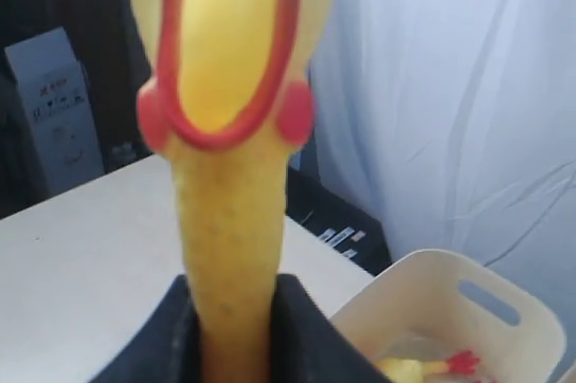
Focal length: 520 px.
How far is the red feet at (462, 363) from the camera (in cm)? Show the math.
Actual span ≈ 3.9 cm
Edge pixels: (449, 368), (479, 359)
Span in the image = √((479 − 449)² + (368 − 359)²) = 31 px
Distance = focal length × actual span / span in the image = 520 × 3.9 / 31 = 65.4 cm
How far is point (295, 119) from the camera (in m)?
0.082
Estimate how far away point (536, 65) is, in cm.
64.7
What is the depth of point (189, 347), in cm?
8.8
